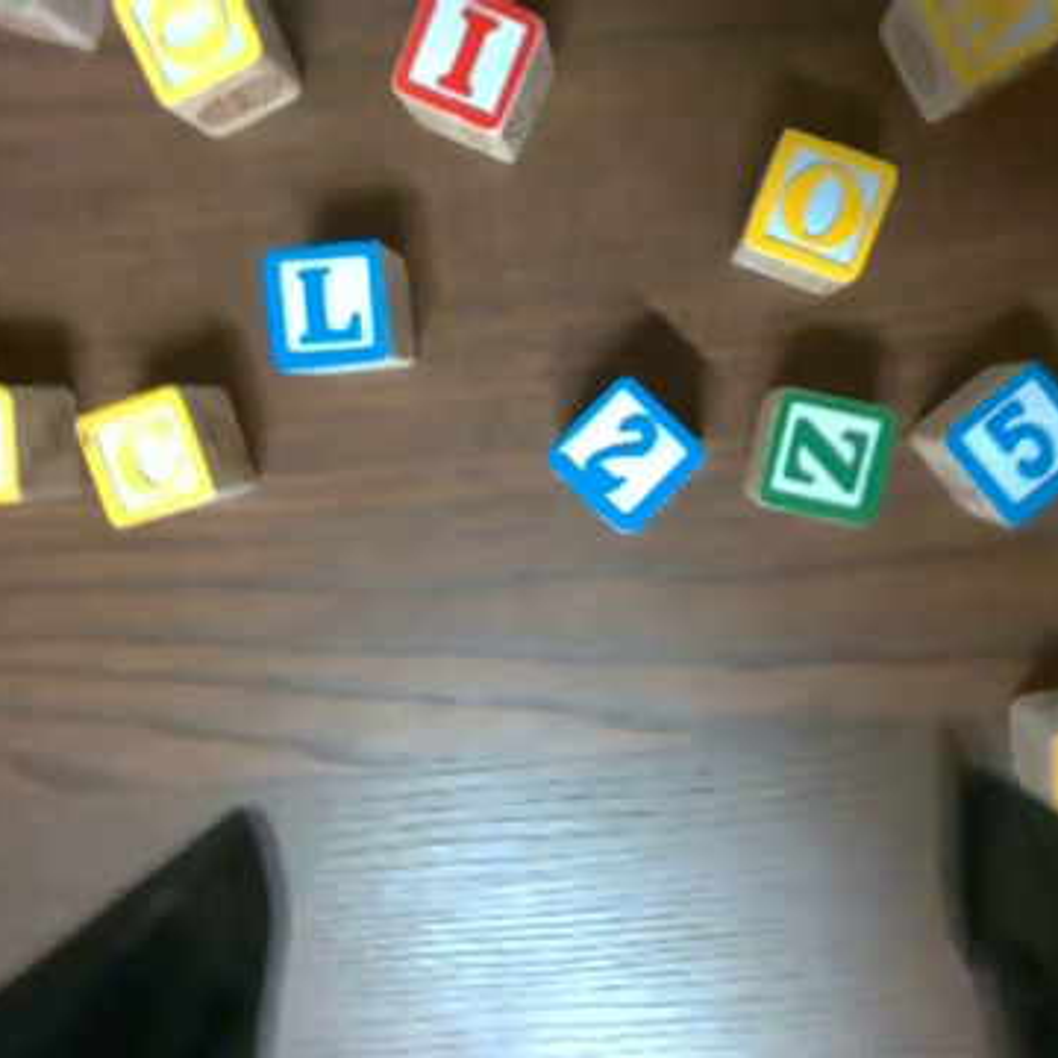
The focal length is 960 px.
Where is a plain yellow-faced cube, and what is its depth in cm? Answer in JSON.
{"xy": [815, 221], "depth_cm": 23.0}
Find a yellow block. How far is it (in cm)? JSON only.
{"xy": [142, 451], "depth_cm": 24.5}
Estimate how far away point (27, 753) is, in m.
0.290
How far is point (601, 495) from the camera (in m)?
0.241
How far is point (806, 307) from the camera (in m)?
0.262
